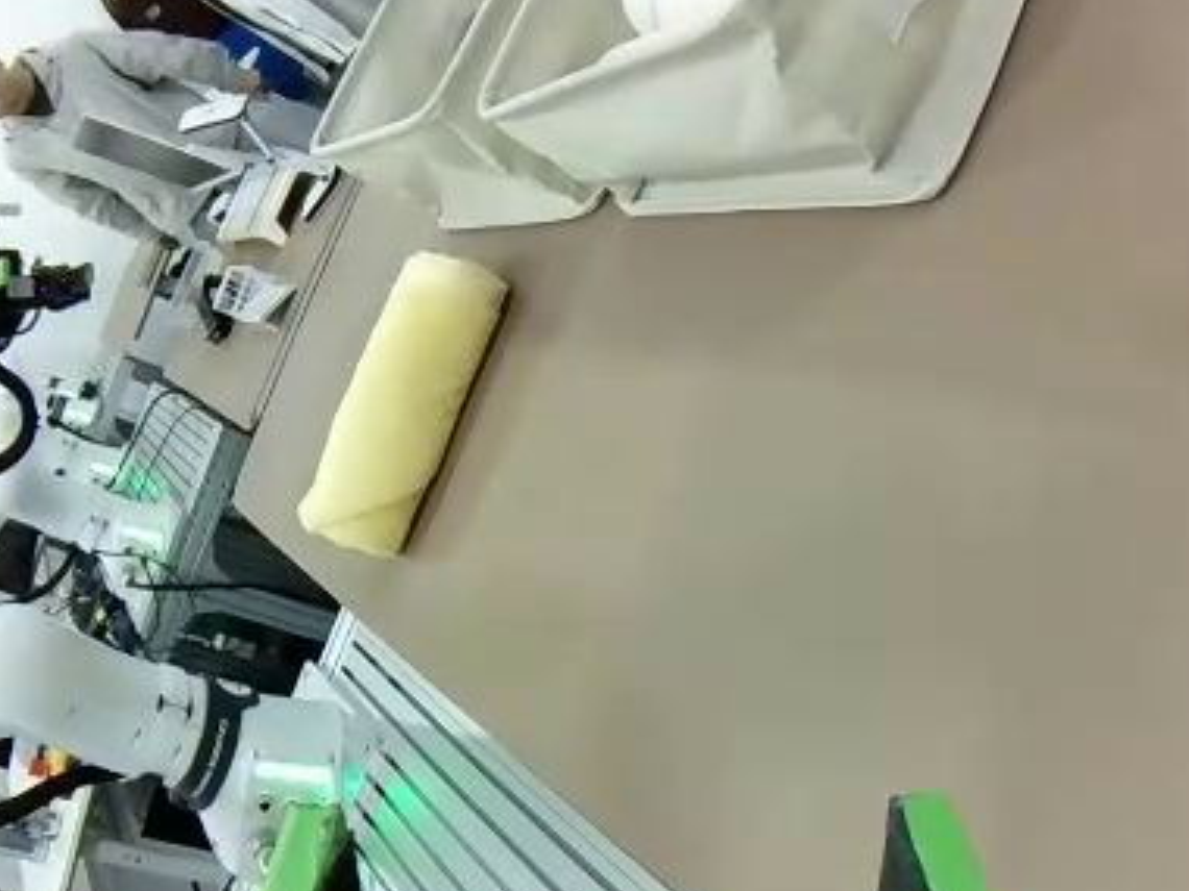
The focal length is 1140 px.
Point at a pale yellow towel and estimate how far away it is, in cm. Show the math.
Position in the image: (430, 336)
Opposite edges: (345, 546), (459, 262)
Apparent span = √((459 - 345)² + (546 - 262)²) = 306 px
Real span ≈ 20.9 cm
Distance from the camera = focal length × real span / apparent span = 1140 × 20.9 / 306 = 77.9 cm
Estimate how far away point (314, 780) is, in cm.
104.2
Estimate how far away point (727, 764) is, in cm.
47.0
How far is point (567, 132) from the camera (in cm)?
57.8
